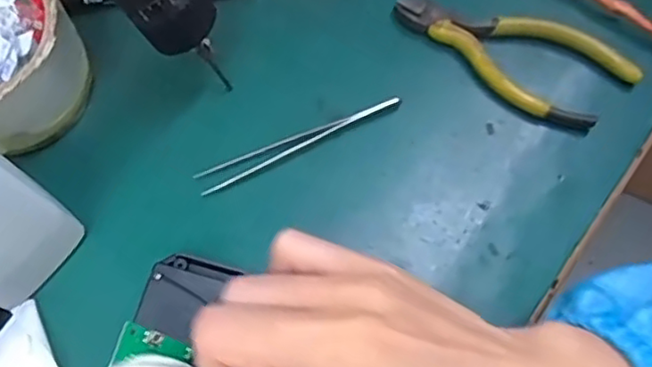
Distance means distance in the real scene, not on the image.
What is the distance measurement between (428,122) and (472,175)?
3.4cm

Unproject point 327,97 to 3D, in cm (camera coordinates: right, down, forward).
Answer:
(0.0, -4.3, 34.0)

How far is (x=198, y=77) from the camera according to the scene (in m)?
0.339

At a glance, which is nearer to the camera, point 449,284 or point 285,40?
point 449,284

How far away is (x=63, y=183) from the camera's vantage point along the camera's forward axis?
31.3 centimetres

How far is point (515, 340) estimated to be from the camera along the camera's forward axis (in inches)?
9.59

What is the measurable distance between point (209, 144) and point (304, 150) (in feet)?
0.156

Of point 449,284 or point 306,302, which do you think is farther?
point 449,284

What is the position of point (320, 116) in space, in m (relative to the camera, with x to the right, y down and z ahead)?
(-0.004, -0.033, 0.335)

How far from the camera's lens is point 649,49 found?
0.354 m

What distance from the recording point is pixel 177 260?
0.972ft

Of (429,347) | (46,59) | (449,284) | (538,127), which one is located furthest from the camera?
(538,127)

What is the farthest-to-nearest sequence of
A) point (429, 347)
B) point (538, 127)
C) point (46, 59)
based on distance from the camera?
point (538, 127) > point (46, 59) > point (429, 347)

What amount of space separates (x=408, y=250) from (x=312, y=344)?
0.113m

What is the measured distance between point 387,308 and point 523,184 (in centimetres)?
13.3

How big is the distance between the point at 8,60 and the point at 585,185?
0.898 ft

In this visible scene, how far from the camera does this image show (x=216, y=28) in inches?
13.65

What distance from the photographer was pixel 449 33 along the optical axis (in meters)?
0.344

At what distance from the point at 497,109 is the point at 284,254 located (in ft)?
0.493

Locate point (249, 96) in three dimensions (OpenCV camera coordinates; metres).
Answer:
(-0.040, -0.044, 0.337)

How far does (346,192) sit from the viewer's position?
321 millimetres

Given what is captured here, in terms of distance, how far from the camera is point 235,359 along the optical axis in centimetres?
21.6

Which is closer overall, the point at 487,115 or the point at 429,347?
the point at 429,347
